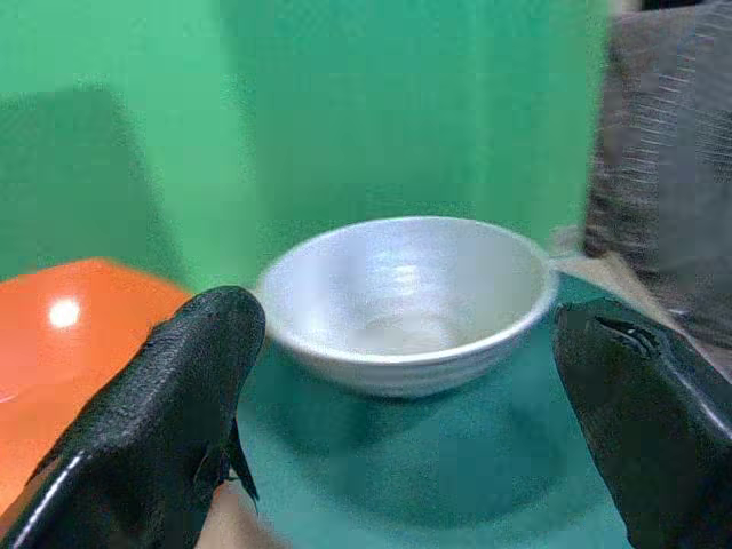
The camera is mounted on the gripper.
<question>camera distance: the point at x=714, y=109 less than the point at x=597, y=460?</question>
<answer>No</answer>
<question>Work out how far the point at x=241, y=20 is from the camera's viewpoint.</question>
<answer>30.7 cm</answer>
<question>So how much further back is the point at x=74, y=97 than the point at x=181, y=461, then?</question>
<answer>26.2 cm</answer>
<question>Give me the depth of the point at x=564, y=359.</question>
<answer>9.6 cm</answer>
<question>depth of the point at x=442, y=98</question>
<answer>33.4 cm</answer>
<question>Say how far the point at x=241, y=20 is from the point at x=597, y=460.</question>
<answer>32.6 cm</answer>
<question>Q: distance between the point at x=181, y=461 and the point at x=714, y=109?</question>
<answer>60.1 cm</answer>
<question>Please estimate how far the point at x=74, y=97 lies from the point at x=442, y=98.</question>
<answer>25.9 cm</answer>
